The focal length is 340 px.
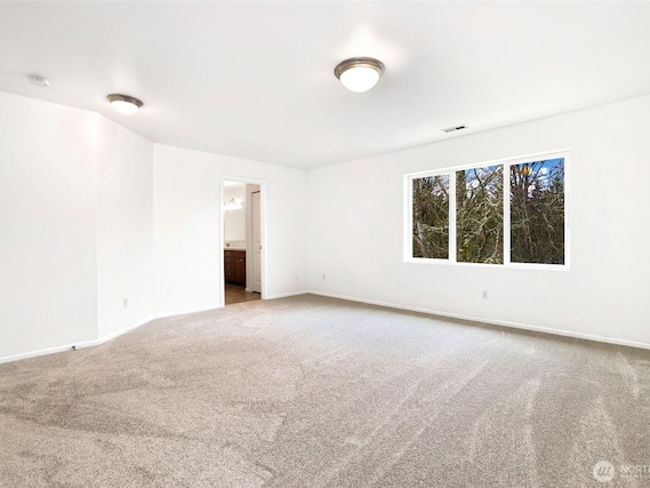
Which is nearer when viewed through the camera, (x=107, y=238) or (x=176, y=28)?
(x=176, y=28)

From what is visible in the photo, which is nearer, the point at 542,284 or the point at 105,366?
the point at 105,366

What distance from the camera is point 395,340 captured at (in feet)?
12.3

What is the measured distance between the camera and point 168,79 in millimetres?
2925

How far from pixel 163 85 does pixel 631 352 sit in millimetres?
4983

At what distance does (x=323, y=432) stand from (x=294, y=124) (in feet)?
10.8

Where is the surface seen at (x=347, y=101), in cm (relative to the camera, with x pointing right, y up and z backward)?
(23, 142, -339)

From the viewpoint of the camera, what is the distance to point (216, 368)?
2.98m

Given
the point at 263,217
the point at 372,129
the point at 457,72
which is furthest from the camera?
the point at 263,217

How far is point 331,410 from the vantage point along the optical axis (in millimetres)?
2224

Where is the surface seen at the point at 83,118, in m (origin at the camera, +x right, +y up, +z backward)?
(-2.49, 1.30, -3.59)

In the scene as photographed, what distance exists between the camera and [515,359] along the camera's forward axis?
3104mm

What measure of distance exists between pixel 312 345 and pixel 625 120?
12.8 feet

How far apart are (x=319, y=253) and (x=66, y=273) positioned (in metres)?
4.02

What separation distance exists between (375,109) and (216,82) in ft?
5.24

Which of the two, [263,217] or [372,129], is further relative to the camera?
[263,217]

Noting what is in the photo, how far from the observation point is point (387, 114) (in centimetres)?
376

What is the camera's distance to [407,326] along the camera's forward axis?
4286 millimetres

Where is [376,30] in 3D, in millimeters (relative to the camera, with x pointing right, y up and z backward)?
(336, 1389, -2209)

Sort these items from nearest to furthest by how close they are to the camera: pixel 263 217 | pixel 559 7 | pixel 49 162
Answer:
pixel 559 7, pixel 49 162, pixel 263 217

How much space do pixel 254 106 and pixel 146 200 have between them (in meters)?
2.17

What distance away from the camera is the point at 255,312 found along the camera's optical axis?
5.15 m

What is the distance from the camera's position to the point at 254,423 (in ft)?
6.85
